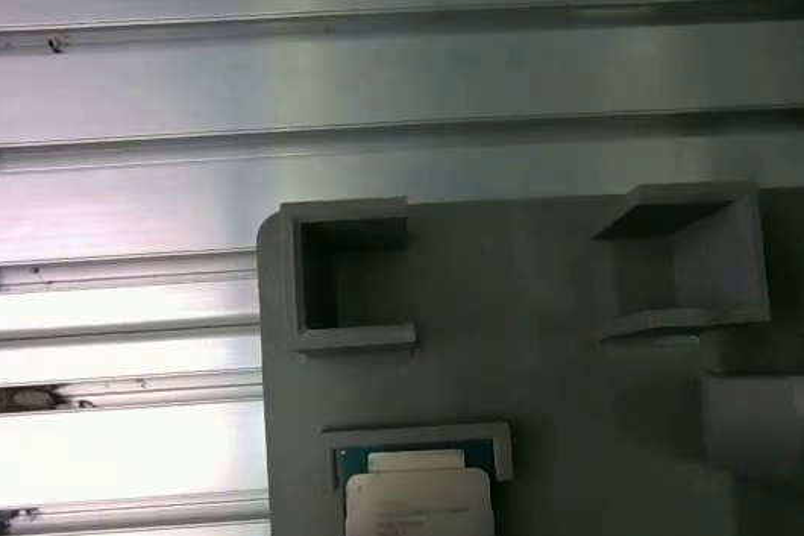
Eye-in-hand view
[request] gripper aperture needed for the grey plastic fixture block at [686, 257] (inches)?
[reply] 2 inches
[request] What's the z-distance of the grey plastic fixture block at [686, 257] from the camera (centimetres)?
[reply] It's 19 centimetres away.
